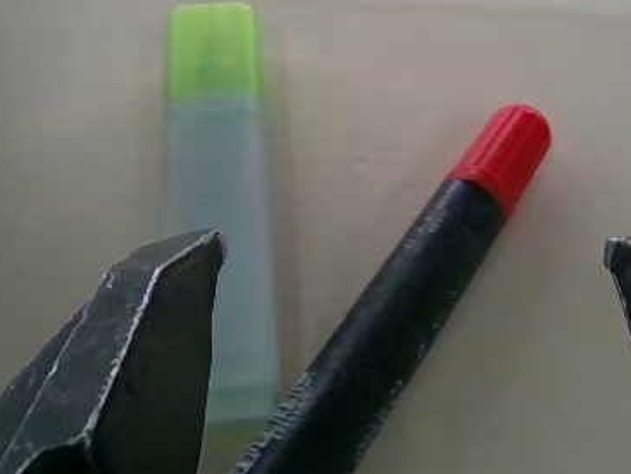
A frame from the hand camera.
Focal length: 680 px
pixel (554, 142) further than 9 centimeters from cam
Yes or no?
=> Yes
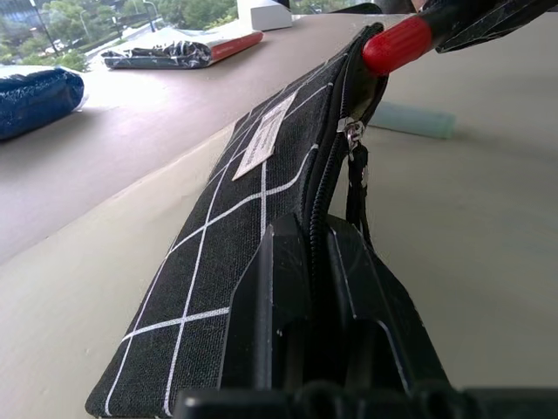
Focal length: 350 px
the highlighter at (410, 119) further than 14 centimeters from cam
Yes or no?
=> Yes
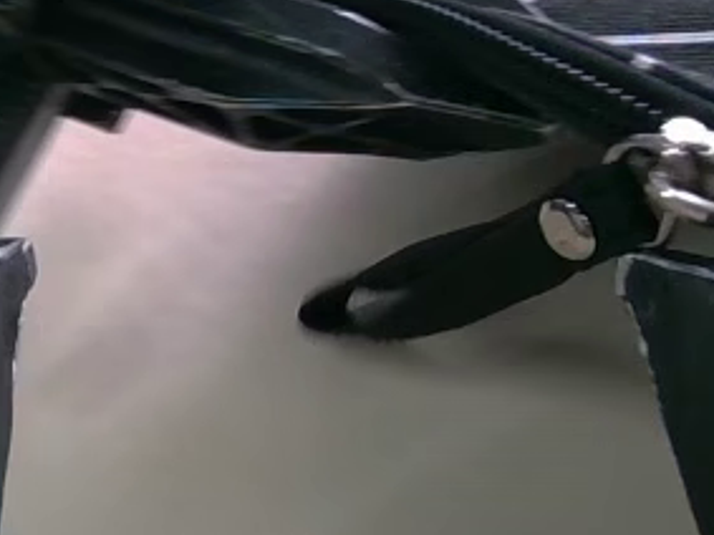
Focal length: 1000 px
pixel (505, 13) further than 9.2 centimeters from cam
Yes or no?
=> Yes
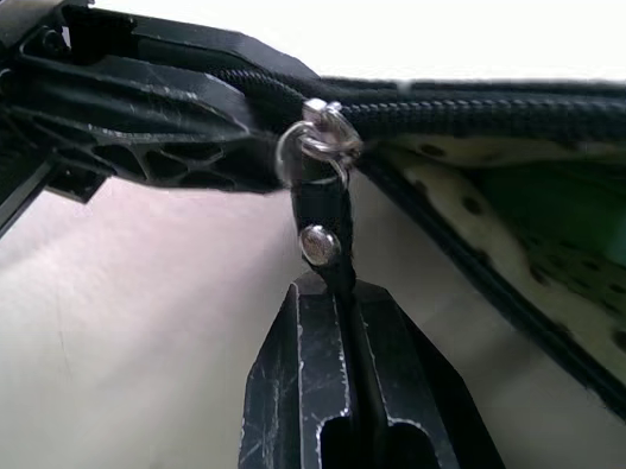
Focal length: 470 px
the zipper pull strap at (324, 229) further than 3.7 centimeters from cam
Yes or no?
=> Yes
